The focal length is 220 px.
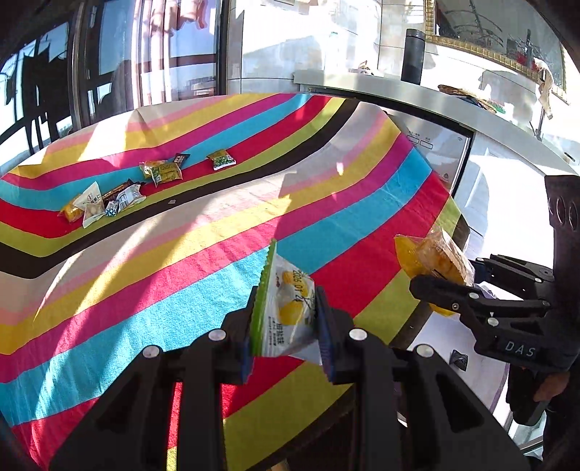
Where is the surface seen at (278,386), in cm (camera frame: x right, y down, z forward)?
(-0.8, 11.4, 14.5)

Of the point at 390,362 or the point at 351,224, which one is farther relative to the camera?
the point at 351,224

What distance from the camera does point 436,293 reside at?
11.9cm

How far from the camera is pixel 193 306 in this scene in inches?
7.69

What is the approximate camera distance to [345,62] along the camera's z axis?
2.488 feet

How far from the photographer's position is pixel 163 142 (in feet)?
1.442

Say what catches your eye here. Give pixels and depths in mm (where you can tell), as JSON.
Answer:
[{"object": "green packet", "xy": [221, 159], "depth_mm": 449}, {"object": "white appliance", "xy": [446, 152], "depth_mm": 380}, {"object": "green-and-white snack packet", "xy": [286, 312], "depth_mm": 92}, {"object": "dark cylinder", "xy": [413, 56]}, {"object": "yellow-green packet", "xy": [165, 172], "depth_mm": 393}, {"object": "bread cake", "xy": [435, 257], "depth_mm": 127}]

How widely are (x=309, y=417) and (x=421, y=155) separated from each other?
20.78 inches

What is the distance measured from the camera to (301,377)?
0.496 ft

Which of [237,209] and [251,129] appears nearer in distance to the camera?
[237,209]

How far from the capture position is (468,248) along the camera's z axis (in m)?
0.466

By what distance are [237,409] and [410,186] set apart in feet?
1.562

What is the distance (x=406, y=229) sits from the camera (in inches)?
12.36

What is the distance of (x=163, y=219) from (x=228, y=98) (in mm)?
405

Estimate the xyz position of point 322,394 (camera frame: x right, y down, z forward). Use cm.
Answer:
(2.5, 12.0, 14.0)

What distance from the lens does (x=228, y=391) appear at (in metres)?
0.138

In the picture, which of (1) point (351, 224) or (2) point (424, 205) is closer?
(1) point (351, 224)

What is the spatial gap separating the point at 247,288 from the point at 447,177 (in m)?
0.478
